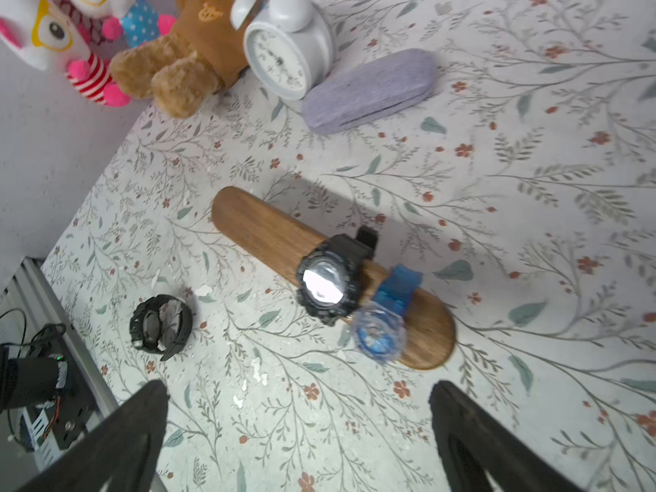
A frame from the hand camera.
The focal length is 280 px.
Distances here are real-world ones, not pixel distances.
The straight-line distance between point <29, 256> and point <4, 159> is 8 in.
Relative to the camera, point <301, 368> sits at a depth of 12 in.
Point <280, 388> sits 12 in from the camera.
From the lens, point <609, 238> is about 10 in away.
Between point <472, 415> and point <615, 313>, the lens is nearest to point <472, 415>.
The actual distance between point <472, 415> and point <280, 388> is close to 10 in.
